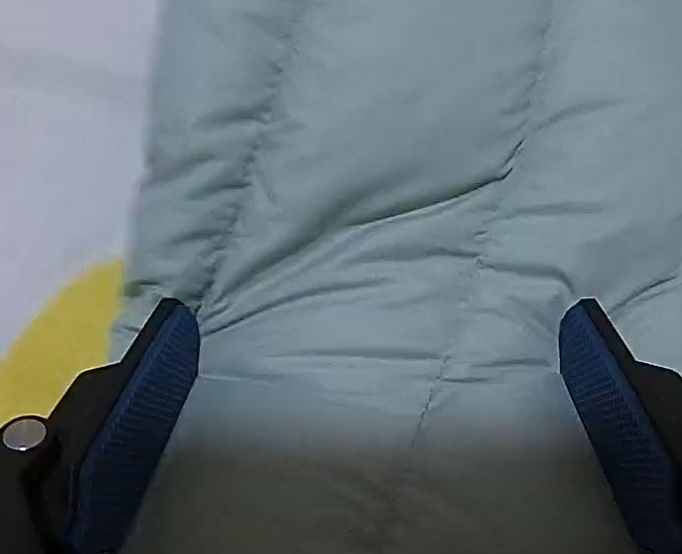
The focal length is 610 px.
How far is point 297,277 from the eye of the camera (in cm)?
12.5

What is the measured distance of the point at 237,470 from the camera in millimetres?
106

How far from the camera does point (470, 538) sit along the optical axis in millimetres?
101

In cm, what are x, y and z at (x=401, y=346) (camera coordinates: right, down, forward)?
(1.2, 1.4, 12.0)

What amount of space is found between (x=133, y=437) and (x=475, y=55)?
114mm

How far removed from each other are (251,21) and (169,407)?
9.1 centimetres

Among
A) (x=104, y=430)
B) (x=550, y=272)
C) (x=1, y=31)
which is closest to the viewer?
(x=104, y=430)

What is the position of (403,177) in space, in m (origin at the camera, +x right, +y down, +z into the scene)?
(0.013, -0.021, 0.131)

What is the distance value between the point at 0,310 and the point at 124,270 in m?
0.030

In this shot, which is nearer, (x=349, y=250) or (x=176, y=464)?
(x=176, y=464)

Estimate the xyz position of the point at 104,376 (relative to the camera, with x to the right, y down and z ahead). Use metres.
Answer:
(-0.037, 0.017, 0.093)

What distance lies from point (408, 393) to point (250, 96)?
0.073m

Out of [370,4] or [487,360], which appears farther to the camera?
[370,4]

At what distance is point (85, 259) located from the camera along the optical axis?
0.422 feet

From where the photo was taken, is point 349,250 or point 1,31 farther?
point 1,31

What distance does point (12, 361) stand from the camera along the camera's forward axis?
11.5 centimetres

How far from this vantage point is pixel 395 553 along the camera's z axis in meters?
0.100

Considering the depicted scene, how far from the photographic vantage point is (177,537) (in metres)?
0.100

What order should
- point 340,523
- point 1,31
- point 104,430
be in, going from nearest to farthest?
1. point 104,430
2. point 340,523
3. point 1,31

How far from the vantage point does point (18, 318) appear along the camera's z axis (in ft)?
0.392

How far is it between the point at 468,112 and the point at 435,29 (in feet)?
0.079

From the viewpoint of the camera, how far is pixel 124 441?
86mm
